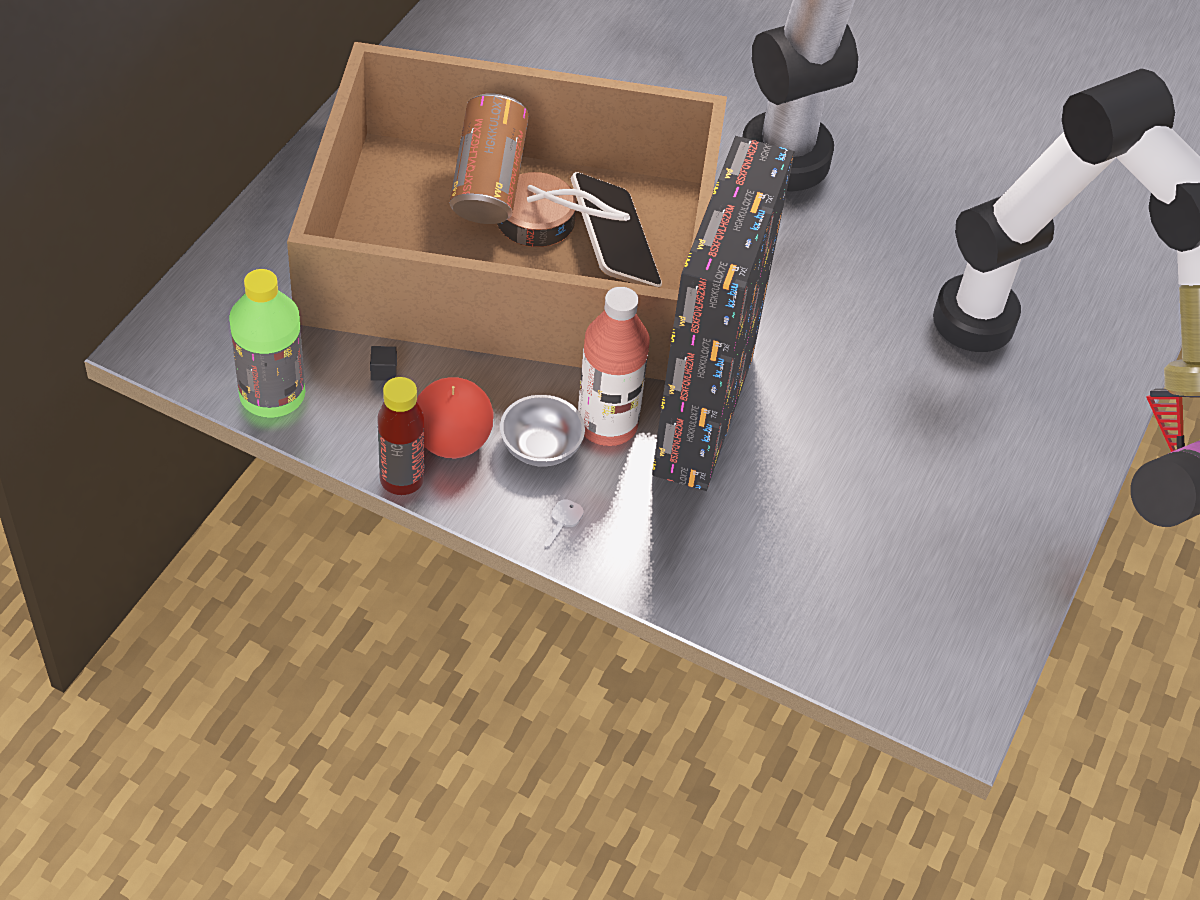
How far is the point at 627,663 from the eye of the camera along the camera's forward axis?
2.611 m

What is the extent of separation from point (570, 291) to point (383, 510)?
277 millimetres

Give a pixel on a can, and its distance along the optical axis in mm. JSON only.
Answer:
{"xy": [539, 214], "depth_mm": 2009}

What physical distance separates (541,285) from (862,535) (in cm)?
39.1

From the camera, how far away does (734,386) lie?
181.8cm

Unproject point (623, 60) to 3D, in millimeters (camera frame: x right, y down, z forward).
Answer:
(27, -453, 2226)

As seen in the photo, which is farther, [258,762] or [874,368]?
[258,762]

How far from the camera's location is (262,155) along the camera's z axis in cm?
241.3

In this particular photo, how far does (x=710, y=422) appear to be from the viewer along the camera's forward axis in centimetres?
176.7

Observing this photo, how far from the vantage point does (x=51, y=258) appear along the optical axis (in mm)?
2063

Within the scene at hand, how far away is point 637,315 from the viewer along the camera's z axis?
1861 mm

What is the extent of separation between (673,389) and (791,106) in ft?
1.468

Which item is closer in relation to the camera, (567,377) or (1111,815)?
(567,377)

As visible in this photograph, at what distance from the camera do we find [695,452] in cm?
180.7

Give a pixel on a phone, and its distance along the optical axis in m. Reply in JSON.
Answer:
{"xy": [617, 237], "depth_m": 1.999}

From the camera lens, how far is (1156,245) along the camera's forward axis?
2.098 m

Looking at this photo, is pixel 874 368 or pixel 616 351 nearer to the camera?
pixel 616 351

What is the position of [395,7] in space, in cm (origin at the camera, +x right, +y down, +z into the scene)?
(-27.7, -60.0, 259.2)

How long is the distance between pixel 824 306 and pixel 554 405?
0.329 metres
